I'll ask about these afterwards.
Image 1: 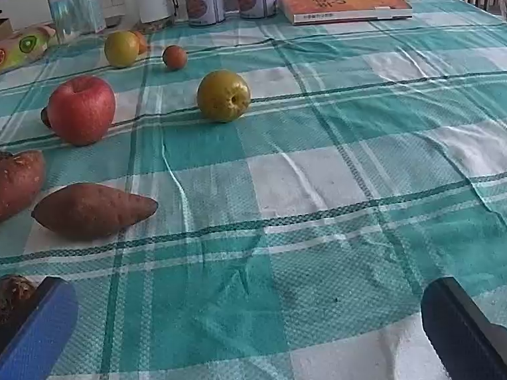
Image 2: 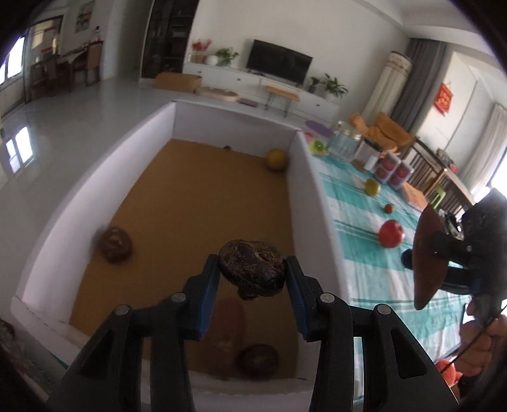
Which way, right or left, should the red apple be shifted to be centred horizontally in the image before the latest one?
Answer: Right.
